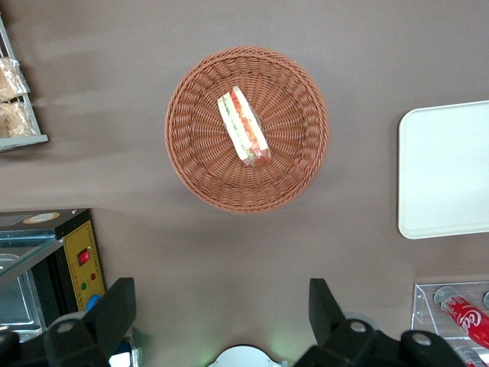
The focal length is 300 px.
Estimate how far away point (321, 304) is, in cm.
12.2
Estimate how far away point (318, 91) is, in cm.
50.3
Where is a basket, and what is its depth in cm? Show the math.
Position in the image: (284, 95)
Edge pixels: (246, 47), (246, 212)
Size in the image = 212 - 47 = 165 px
True size ≈ 29.2 cm
Distance from the camera = focal length * true size / size in the image = 300 * 29.2 / 165 = 53.1 cm
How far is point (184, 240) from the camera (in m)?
0.643
